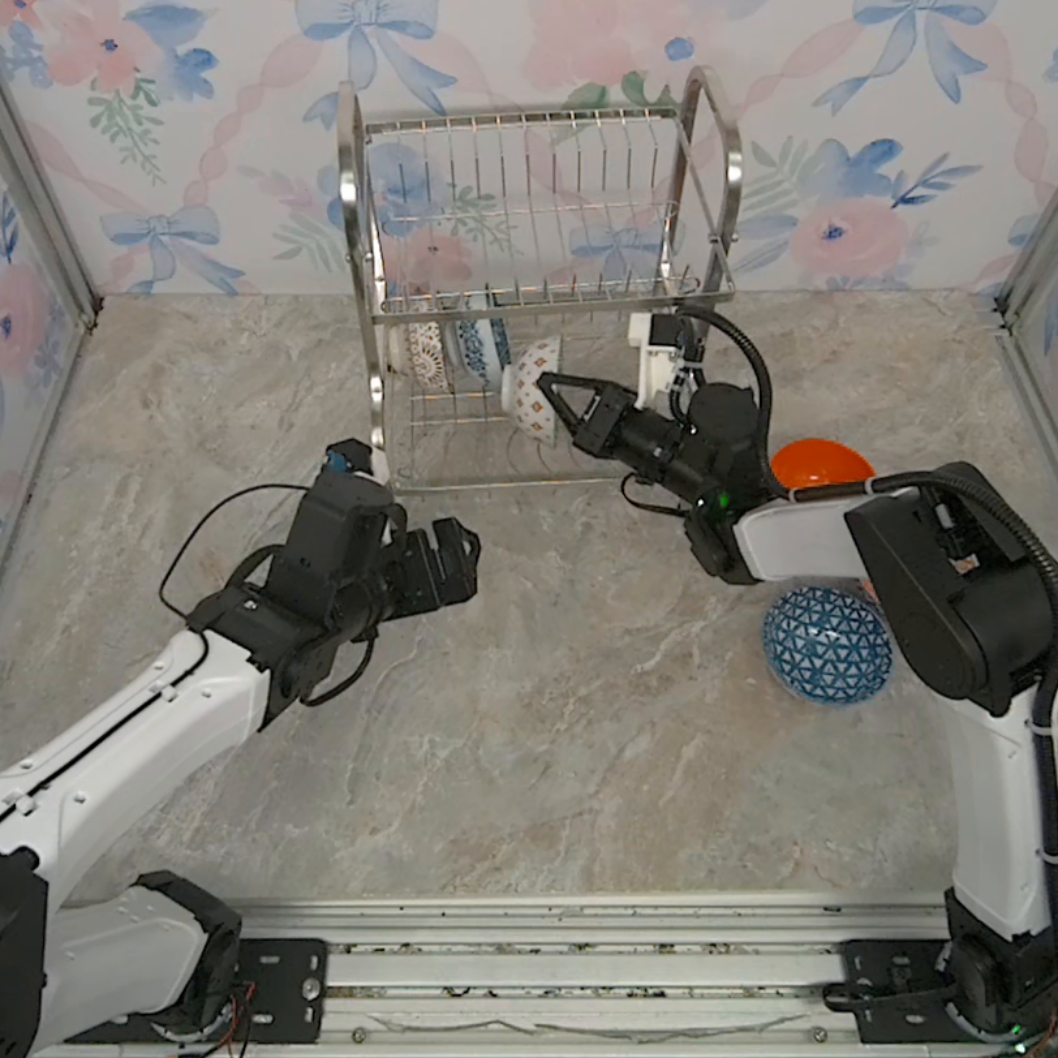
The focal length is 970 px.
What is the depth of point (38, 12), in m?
0.964
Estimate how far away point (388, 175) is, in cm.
112.3
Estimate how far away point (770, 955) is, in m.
0.785
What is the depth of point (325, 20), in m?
0.975
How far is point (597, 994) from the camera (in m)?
0.770
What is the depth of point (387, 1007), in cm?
75.5
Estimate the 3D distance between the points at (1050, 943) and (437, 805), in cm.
46.6
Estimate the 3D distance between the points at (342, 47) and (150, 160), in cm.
27.2
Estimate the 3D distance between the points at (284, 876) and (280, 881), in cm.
0.5
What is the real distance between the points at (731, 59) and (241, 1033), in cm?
98.0
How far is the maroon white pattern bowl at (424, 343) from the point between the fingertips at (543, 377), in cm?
13.9
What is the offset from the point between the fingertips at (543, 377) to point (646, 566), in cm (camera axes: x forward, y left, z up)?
5.0, -10.8, -19.2
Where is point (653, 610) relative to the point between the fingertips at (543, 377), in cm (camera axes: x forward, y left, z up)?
1.9, -10.9, -23.1
